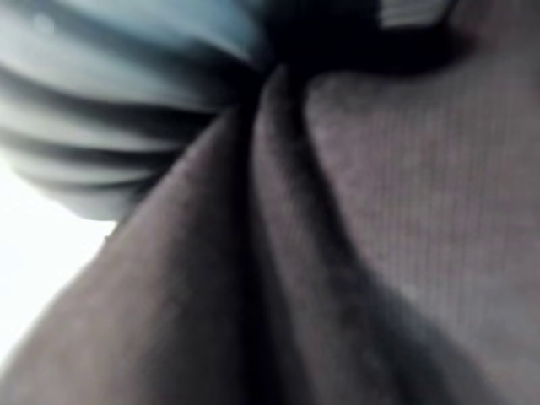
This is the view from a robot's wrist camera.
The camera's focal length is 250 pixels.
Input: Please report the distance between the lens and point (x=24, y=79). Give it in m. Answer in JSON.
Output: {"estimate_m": 0.056}
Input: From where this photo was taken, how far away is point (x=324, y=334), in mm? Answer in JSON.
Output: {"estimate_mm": 42}
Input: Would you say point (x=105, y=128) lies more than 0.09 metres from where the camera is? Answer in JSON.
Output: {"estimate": false}
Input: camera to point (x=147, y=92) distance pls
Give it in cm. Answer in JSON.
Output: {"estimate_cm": 6.1}
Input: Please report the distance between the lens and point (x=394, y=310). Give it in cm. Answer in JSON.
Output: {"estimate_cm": 4.5}
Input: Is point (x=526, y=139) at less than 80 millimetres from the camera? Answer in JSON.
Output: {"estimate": true}
